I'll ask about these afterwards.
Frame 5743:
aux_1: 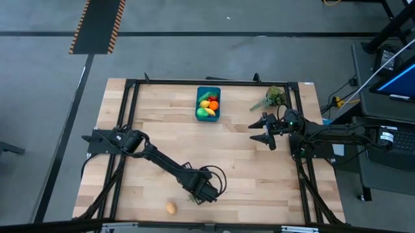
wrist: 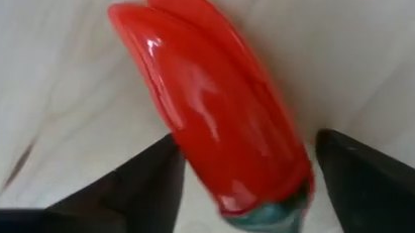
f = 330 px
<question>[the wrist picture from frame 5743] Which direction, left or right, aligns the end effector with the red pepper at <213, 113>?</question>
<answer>left</answer>
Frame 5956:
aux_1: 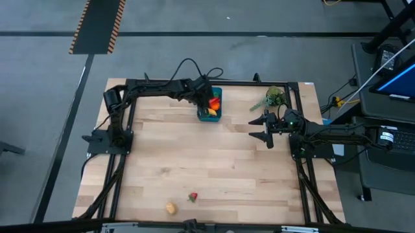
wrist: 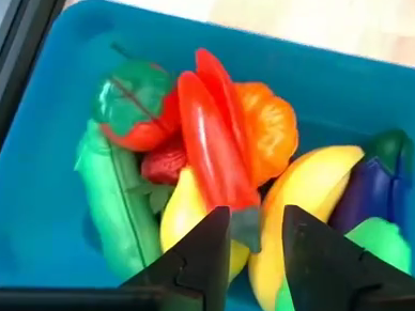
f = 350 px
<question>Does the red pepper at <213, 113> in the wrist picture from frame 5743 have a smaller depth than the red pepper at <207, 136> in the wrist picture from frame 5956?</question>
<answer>yes</answer>
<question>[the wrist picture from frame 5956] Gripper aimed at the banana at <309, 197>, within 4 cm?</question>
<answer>yes</answer>
